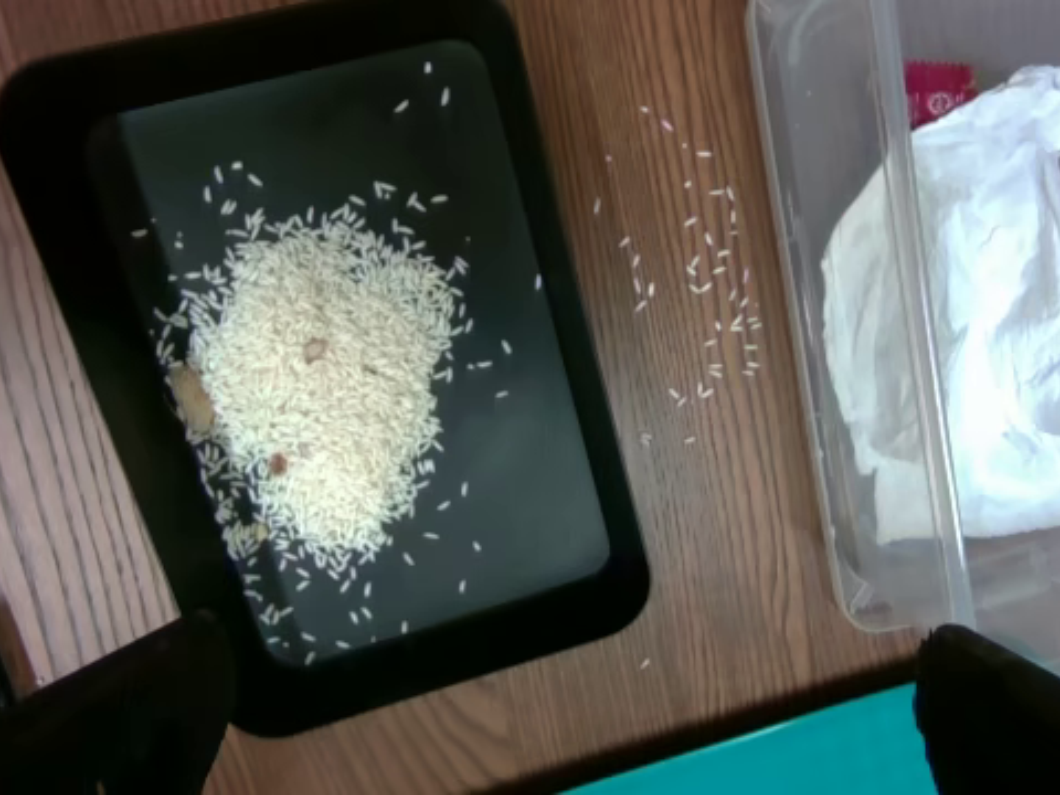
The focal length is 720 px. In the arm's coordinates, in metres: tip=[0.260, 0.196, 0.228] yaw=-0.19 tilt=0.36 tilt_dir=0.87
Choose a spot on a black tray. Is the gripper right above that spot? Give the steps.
Black tray: at (270, 89)
Where the gripper would land: (482, 400)
Offset right in the picture ≈ -0.085 m
Offset up in the picture ≈ 0.129 m
Picture right, in the arm's axes = (cos(yaw), sin(yaw)) = (cos(-0.19), sin(-0.19)) = (0.982, -0.189)
Picture up, in the arm's axes = (-sin(yaw), cos(yaw)) = (0.189, 0.982)
Move = offset right · picture right + offset up · picture up = -0.085 · (0.982, -0.189) + 0.129 · (0.189, 0.982) = (-0.059, 0.143) m
Target = tip + move = (0.260, 0.196) + (-0.059, 0.143) = (0.201, 0.339) m
Length of the move = √((-0.059)² + 0.143²) = 0.155 m
Lined up (within 0.02 m)? 0.155 ≥ 0.02, so no
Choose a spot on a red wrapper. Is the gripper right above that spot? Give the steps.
Red wrapper: at (941, 89)
Where the gripper would land: (482, 400)
Offset right in the picture ≈ 0.185 m
Offset up in the picture ≈ 0.132 m
Picture right, in the arm's axes = (cos(yaw), sin(yaw)) = (cos(-0.19), sin(-0.19)) = (0.982, -0.189)
Picture up, in the arm's axes = (-sin(yaw), cos(yaw)) = (0.189, 0.982)
Move = offset right · picture right + offset up · picture up = 0.185 · (0.982, -0.189) + 0.132 · (0.189, 0.982) = (0.207, 0.095) m
Target = tip + move = (0.260, 0.196) + (0.207, 0.095) = (0.467, 0.291) m
Length of the move = √(0.207² + 0.095²) = 0.228 m
Lined up (within 0.02 m)? 0.228 ≥ 0.02, so no
